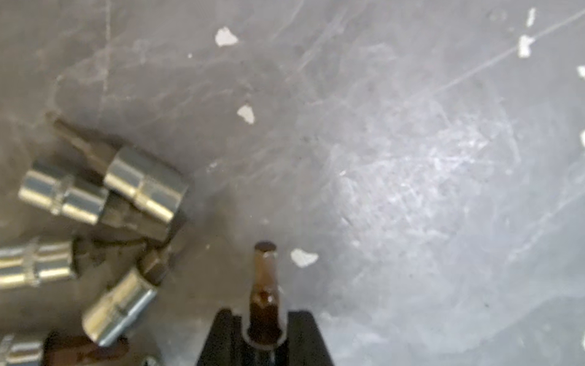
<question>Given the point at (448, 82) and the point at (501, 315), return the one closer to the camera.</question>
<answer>The point at (448, 82).</answer>
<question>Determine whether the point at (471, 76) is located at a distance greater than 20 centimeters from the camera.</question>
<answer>No.</answer>
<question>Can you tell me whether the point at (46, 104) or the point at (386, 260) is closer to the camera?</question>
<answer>The point at (46, 104).</answer>
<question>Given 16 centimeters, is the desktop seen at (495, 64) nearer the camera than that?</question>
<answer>Yes.</answer>
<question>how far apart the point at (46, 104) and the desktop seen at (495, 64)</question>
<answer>10.9 centimeters.</answer>
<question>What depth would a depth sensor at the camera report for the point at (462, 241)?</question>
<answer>11.6 centimeters.</answer>
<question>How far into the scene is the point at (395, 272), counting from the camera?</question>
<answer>11.7 centimeters.</answer>
